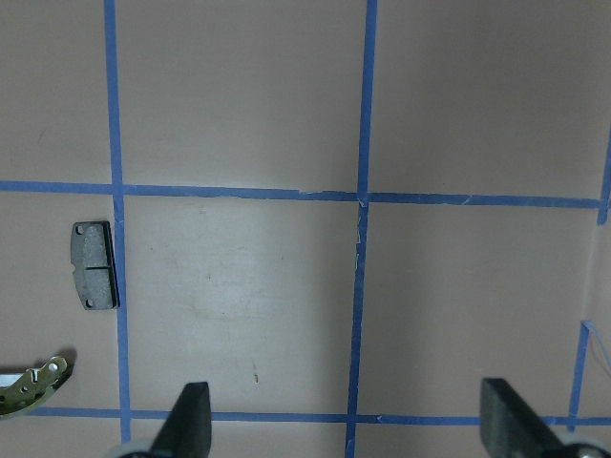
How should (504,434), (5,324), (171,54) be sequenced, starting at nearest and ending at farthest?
(504,434) → (171,54) → (5,324)

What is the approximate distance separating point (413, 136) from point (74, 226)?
0.343 meters

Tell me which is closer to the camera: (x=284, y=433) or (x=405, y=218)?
(x=405, y=218)

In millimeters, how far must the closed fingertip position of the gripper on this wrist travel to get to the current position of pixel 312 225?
289

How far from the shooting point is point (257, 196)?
1.430 ft

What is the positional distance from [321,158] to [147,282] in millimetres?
215

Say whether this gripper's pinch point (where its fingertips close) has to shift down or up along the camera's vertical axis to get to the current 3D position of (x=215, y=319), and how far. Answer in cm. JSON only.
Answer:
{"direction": "down", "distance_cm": 3.4}

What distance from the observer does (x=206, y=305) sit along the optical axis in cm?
45.4

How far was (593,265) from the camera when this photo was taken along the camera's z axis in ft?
1.488

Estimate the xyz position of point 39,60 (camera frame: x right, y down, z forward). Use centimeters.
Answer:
(-25.2, -16.0, 41.3)

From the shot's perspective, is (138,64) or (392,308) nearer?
(138,64)

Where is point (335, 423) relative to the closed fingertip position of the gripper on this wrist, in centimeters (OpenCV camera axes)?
(1.7, 15.0, 31.7)

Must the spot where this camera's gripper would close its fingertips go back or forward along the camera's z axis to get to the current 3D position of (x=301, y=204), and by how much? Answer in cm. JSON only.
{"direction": "forward", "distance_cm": 27.9}

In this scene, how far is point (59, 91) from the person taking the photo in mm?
418

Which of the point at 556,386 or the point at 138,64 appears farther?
the point at 556,386

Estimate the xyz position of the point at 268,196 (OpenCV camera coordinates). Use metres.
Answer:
(-0.039, -0.034, 0.436)

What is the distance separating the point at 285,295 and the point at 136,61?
0.267m

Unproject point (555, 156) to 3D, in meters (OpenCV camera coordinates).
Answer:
(0.243, -0.074, 0.435)

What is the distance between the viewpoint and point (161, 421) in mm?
473

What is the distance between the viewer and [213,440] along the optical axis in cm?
47.8

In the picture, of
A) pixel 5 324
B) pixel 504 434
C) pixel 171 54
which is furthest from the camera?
pixel 5 324

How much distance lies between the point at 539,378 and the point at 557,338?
1.87 inches

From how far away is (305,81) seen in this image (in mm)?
420

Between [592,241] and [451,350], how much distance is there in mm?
181

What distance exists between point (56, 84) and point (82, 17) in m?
0.066

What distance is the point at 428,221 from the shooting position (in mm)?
444

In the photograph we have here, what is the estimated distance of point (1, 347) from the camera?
17.99 inches
